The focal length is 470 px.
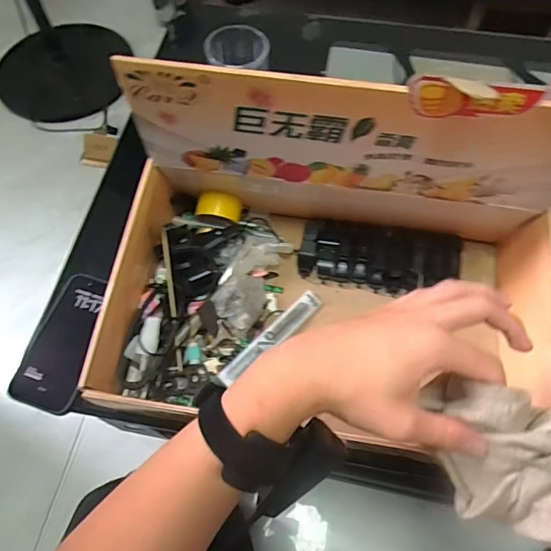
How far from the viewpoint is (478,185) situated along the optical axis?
0.449 m

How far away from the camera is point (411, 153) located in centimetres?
42.7

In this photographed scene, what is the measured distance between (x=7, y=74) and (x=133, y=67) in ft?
4.196

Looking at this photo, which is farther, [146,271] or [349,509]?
[349,509]

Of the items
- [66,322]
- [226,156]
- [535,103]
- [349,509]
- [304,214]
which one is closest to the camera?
[535,103]

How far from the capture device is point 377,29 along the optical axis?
82.9cm

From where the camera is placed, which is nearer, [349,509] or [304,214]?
[304,214]

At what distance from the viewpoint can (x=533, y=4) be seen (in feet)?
4.348

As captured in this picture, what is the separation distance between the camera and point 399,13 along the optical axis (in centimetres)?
142.6

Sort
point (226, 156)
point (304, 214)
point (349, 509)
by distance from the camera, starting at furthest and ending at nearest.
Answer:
1. point (349, 509)
2. point (304, 214)
3. point (226, 156)

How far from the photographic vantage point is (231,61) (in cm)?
65.6

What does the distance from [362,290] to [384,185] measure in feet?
0.440

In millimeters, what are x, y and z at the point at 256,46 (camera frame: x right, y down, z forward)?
(-26, -312, 641)

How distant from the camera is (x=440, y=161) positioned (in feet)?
1.418

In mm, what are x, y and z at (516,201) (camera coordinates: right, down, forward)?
(243, -74, 475)

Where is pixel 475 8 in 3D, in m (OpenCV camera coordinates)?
(0.572, -0.763, 1.344)

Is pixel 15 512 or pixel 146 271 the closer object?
pixel 146 271

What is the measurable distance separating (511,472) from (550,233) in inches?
10.71

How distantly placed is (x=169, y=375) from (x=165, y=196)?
0.206 m

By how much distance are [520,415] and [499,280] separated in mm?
295

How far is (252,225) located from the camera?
59.3 centimetres

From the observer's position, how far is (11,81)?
4.587 ft

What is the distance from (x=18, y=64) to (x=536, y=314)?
154.7cm
